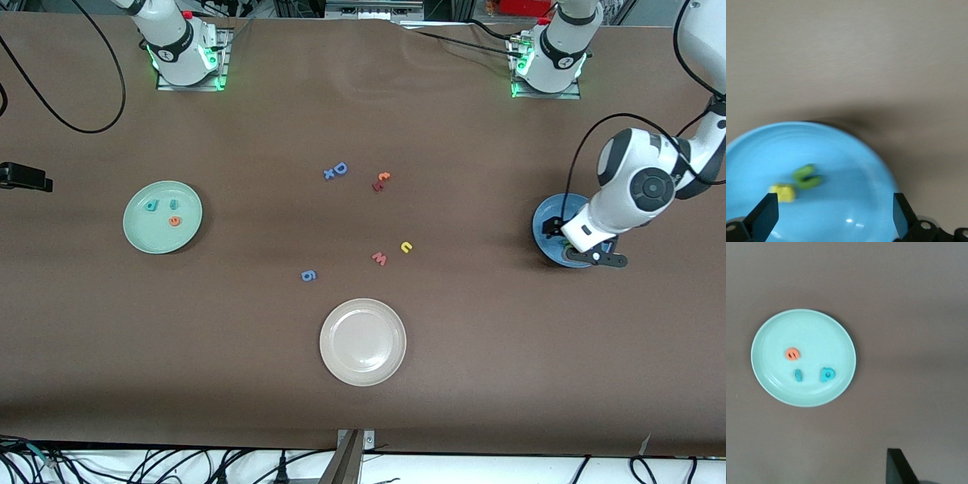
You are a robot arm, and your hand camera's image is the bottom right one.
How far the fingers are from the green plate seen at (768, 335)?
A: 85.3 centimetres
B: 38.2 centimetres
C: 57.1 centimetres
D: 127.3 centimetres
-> B
